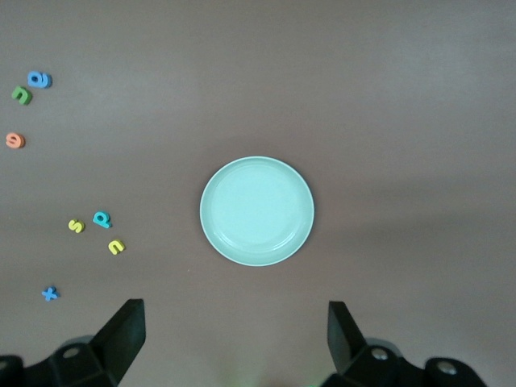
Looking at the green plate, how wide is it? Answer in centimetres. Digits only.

19.9

